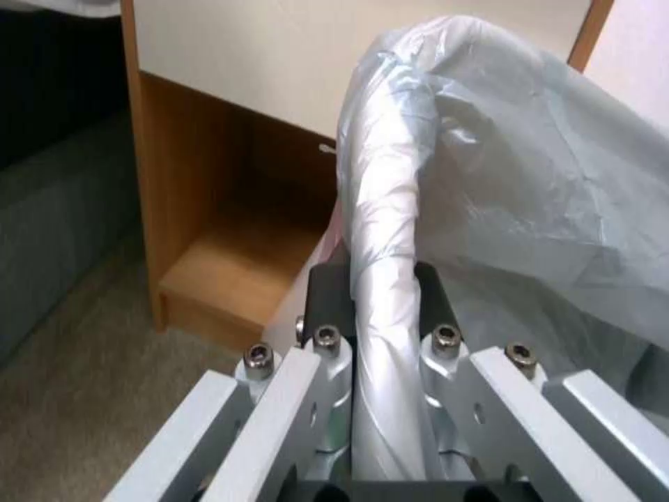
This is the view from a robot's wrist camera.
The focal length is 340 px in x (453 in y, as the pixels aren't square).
> what depth is the point at (355, 20) at
I need it in cm. Round it. Answer in JSON.
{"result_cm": 27}
> What's the distance from my viewpoint to the point at (229, 338) in cm? Round it. Answer in JSON.
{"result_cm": 51}
> For this image, determine the depth of the point at (21, 469). I need it in cm. Round it. Answer in JSON.
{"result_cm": 37}
> what depth is the point at (229, 62) at
I need it in cm. Round it. Answer in JSON.
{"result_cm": 31}
> Can you tell me whether the point at (247, 44) or the point at (274, 155) is closer to the camera? Answer in JSON.
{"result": "point at (247, 44)"}
> In this picture, how far from the camera is the point at (226, 97) in cm? Round it. Answer in JSON.
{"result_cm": 33}
> How long would a straight line from the point at (229, 62) to the point at (21, 469) be in cm? Round it. Answer in JSON.
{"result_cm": 40}
